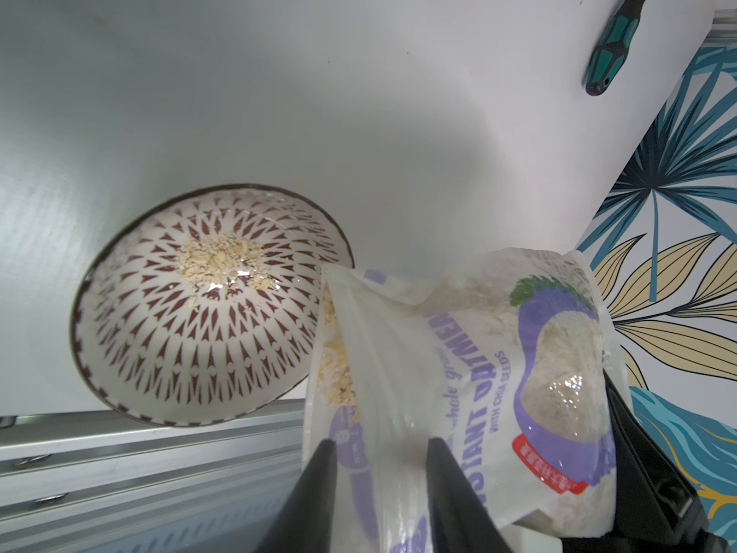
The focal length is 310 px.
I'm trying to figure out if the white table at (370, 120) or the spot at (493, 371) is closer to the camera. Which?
spot at (493, 371)
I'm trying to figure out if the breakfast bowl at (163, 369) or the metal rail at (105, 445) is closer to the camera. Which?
breakfast bowl
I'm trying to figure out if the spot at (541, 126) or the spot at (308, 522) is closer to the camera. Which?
spot at (308, 522)
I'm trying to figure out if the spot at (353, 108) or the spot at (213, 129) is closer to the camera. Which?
spot at (213, 129)
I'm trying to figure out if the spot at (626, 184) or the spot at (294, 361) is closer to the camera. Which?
spot at (294, 361)
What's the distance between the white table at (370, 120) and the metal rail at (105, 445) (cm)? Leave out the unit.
24.7
